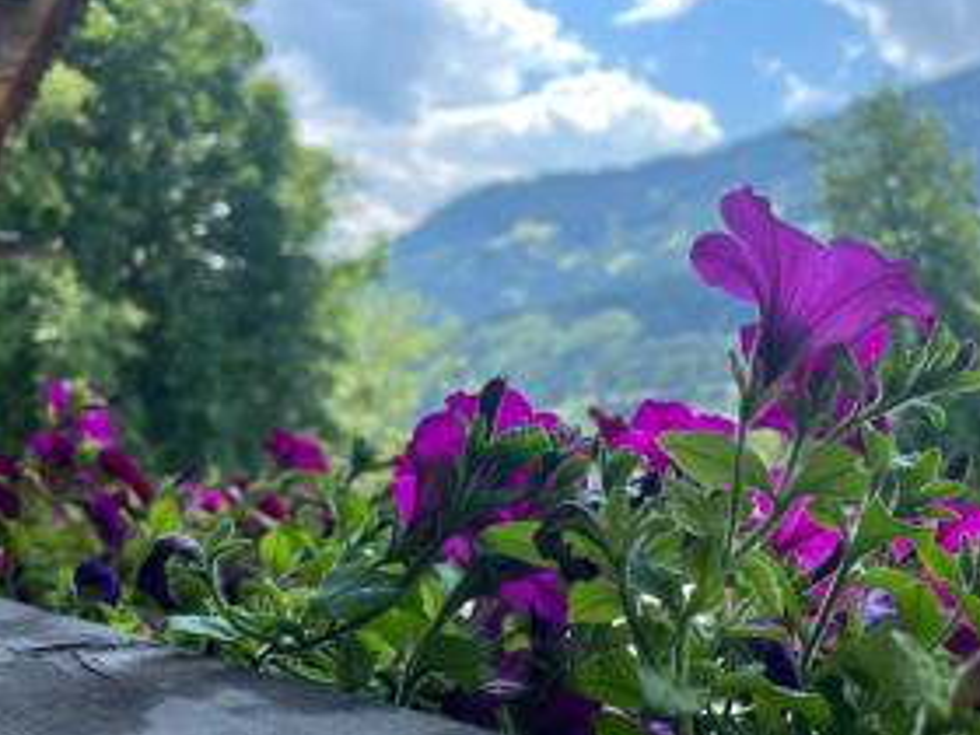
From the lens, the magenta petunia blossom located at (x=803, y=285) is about 62.8 cm away.
